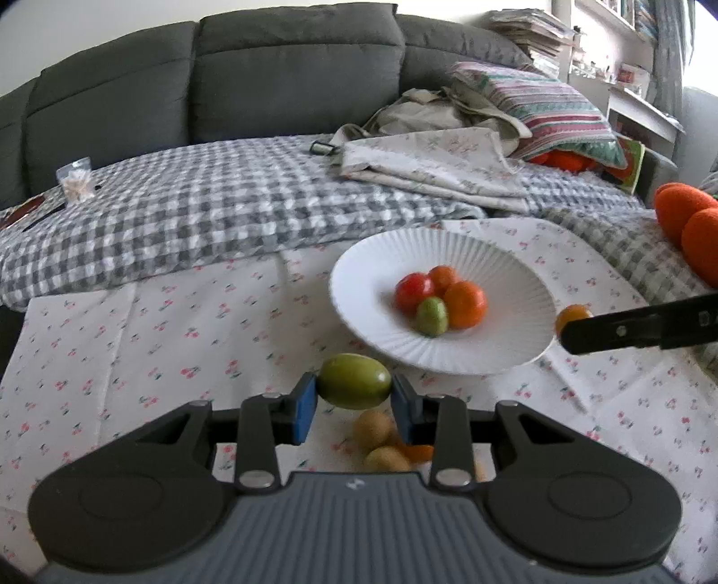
Guess how far the spot at column 551, row 111 is from the lens.
The distance from the camera to the spot at column 551, row 111 is 538 mm.
Guess how far the spot at column 595, row 142 is from the lens.
The distance from the camera to the spot at column 595, row 142 is 539 mm.
Guess how far the spot at column 606, row 338 is from the lens.
The distance from the camera to the spot at column 606, row 338 is 119 mm.
Guess how far the spot at column 593, row 102 is from the lens.
The distance from the camera to the spot at column 593, row 102 is 965 mm.
